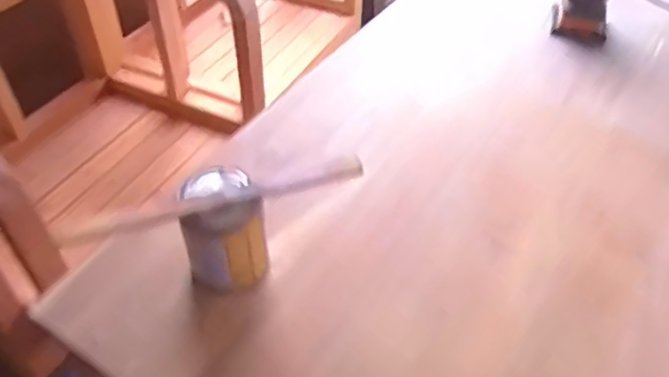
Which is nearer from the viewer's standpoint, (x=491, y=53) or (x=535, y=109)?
(x=535, y=109)

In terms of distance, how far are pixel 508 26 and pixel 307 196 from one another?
0.70m

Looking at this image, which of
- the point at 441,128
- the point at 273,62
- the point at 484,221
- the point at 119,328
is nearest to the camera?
the point at 119,328

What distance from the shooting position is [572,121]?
996mm

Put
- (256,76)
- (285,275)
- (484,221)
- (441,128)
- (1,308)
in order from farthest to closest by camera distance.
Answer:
(256,76) > (1,308) > (441,128) > (484,221) > (285,275)

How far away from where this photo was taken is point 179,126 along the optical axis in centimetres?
165.4

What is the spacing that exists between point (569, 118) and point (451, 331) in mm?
511

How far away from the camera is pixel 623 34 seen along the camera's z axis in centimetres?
123.9

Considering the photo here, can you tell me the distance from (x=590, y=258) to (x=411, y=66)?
0.52 metres

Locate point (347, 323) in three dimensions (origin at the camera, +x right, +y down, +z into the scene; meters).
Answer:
(0.016, 0.170, 0.711)

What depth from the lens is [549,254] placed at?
2.663 feet

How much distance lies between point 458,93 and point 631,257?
429mm

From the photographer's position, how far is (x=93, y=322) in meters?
0.70

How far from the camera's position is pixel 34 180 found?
5.005 feet

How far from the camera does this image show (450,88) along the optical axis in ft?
3.58

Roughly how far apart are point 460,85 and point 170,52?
0.94 metres

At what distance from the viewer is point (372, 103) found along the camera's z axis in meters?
1.05

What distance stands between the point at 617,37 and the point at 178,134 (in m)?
1.17

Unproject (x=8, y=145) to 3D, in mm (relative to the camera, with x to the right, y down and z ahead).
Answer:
(-928, -122, 1603)

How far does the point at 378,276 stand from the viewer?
30.06 inches

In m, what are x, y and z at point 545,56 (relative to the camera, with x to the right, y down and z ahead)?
(0.436, -0.273, 1.163)

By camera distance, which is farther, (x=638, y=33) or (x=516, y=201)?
(x=638, y=33)

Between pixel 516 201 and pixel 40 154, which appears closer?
pixel 516 201
